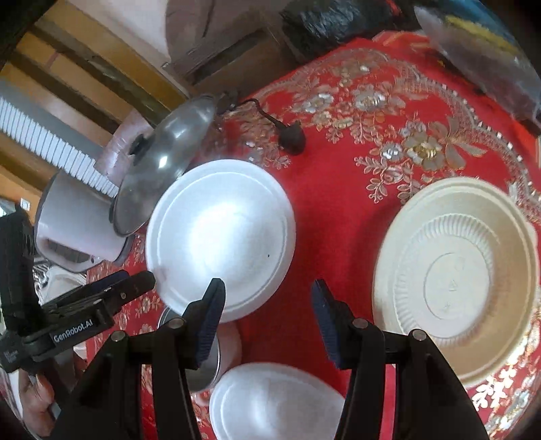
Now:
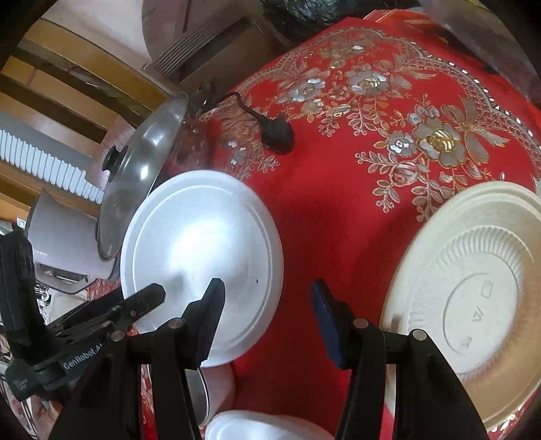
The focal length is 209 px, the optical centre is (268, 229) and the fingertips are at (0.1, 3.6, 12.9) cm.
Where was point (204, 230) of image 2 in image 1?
[226, 212]
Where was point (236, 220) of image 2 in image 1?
[256, 204]
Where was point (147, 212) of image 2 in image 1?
[177, 191]
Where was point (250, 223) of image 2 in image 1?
[266, 208]
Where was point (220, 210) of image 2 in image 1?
[243, 195]
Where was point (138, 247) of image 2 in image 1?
[164, 223]
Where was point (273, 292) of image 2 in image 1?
[283, 263]
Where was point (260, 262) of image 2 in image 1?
[273, 241]
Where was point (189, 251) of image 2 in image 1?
[211, 229]
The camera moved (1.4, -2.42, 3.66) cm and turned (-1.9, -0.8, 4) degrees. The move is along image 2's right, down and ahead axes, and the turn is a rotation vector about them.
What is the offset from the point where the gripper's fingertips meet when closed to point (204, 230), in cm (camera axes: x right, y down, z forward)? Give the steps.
In image 1: (226, 212)
Lens distortion: small
Without the rotation = (226, 212) rotated by (1.9, 0.8, -4) degrees = (228, 208)
Parallax in x = 228 − 204 = 24 px
Pixels from centre = 228 − 268 = -40 px
Depth = (focal length × move right − pixels from centre × move ahead) / parallax = (209 × 1.4 − (-40) × 3.66) / 24 = (292.6 − (-146.4)) / 24 = 439 / 24 = 18.3 cm
Right of the camera ≈ -5.8 cm
Down from the camera ≈ 0.1 cm
Offset = (right, down, depth) − fingertips = (-5.8, 0.1, 18.3) − (0.1, 3.6, 12.9) = (-5.9, -3.5, 5.4) cm
Between the fingers? no
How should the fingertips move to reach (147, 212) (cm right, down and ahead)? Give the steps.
In image 1: (177, 191)
Lens distortion: too large to triangulate
Depth by eye ≈ 16.4 cm
Right of the camera ≈ -10.8 cm
Down from the camera ≈ -1.6 cm
Offset = (right, down, depth) − fingertips = (-10.8, -1.6, 16.4) − (0.1, 3.6, 12.9) = (-10.9, -5.2, 3.5) cm
Between the fingers? no
